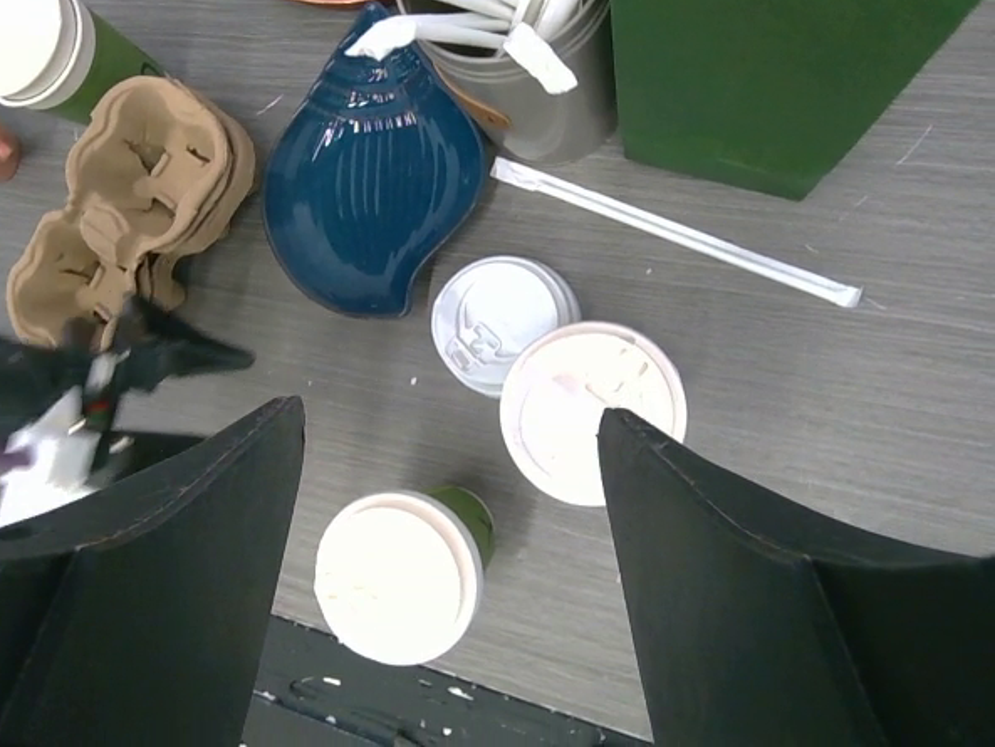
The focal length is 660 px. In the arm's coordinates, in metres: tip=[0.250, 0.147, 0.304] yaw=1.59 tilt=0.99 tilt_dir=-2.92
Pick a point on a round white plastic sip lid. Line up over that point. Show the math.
Round white plastic sip lid: pixel (589, 368)
Spot straight below the gripper: (561, 412)
Gap right in the picture ≈ 0.014 m
Gap up in the picture ≈ 0.021 m
Picture right, in the arm's axes = (cos(yaw), sin(yaw)) = (cos(1.59), sin(1.59)) = (-0.019, 1.000)
Picture up, in the arm's axes = (-sin(yaw), cos(yaw)) = (-1.000, -0.019)
Move = gap right · picture right + gap up · picture up = 0.014 · (-0.019, 1.000) + 0.021 · (-1.000, -0.019) = (-0.021, 0.014) m
Goal = tip + move = (0.250, 0.147) + (-0.021, 0.014) = (0.229, 0.161) m
Length of the move = √((-0.021)² + 0.014²) = 0.025 m
Lined up before the move (within 0.02 m)? 0.025 ≥ 0.02, so no
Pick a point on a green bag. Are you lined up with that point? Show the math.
Green bag: pixel (762, 51)
Spot straight below the gripper: (561, 412)
Gap right in the picture ≈ 0.087 m
Gap up in the picture ≈ 0.137 m
Picture right, in the arm's axes = (cos(yaw), sin(yaw)) = (cos(1.59), sin(1.59)) = (-0.019, 1.000)
Picture up, in the arm's axes = (-sin(yaw), cos(yaw)) = (-1.000, -0.019)
Move = gap right · picture right + gap up · picture up = 0.087 · (-0.019, 1.000) + 0.137 · (-1.000, -0.019) = (-0.139, 0.084) m
Goal = tip + move = (0.250, 0.147) + (-0.139, 0.084) = (0.111, 0.231) m
Length of the move = √((-0.139)² + 0.084²) = 0.162 m
Lined up (within 0.02 m)? 0.162 ≥ 0.02, so no
